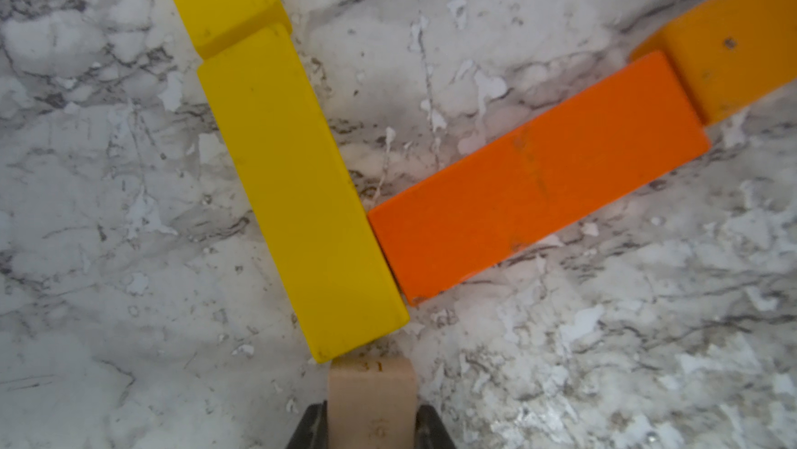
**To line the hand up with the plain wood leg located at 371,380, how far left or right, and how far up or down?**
right: 0.2 centimetres / up: 1.7 centimetres

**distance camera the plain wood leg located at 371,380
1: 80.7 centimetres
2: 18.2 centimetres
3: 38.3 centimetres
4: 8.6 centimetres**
4: 8.6 centimetres

